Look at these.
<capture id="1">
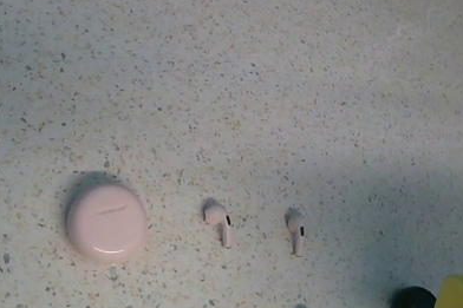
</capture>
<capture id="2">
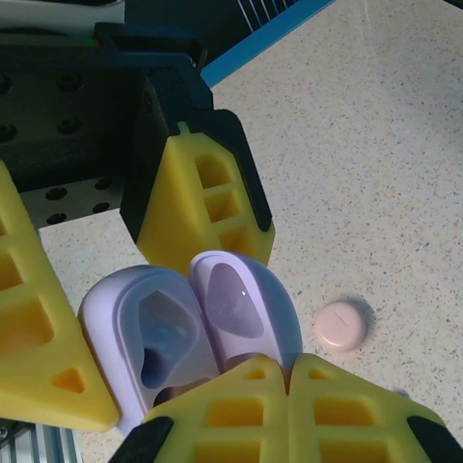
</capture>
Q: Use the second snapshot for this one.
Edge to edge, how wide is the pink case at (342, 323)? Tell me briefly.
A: I'd say 4.8 cm.
